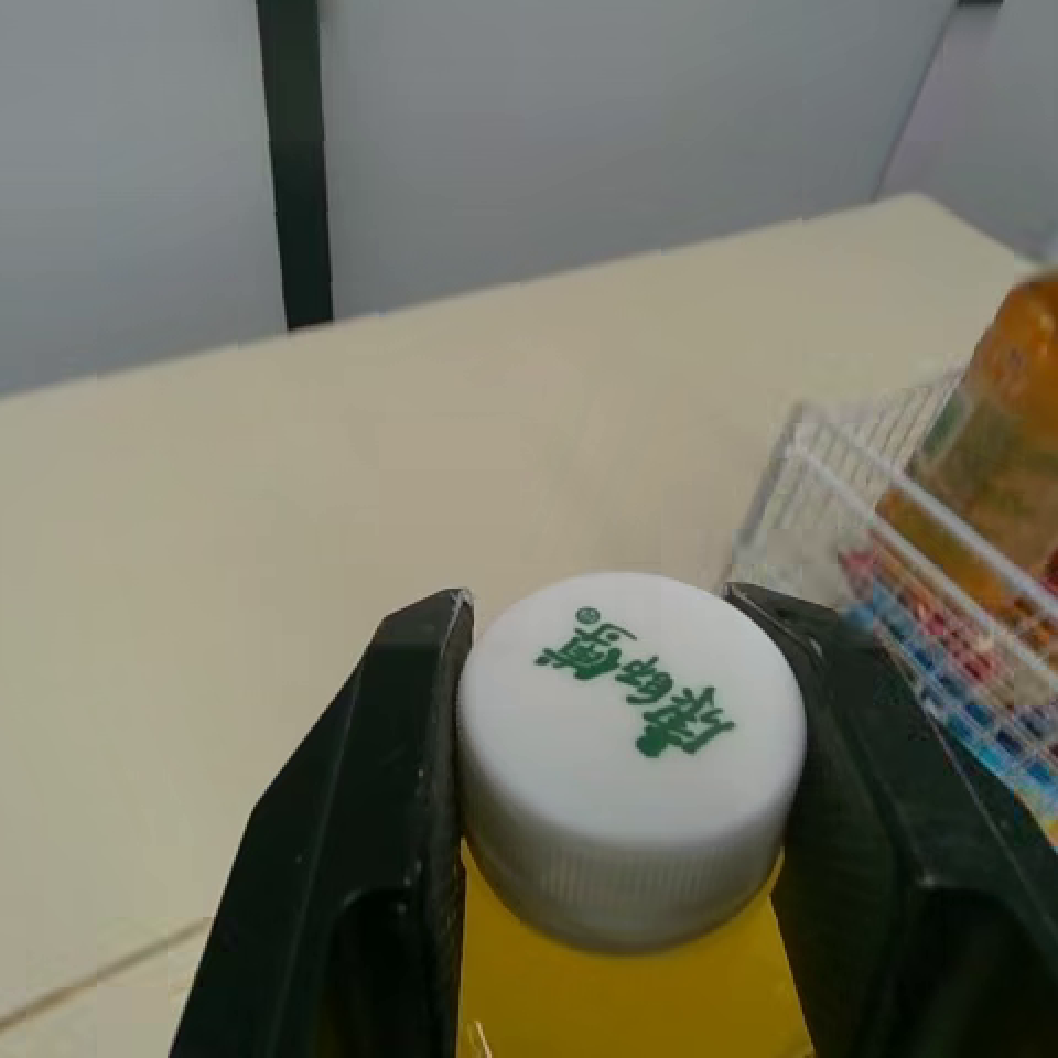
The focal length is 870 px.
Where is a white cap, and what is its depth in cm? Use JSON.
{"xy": [624, 739], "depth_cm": 7.4}
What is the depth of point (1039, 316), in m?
0.25
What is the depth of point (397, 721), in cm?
7.0
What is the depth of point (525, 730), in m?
0.07
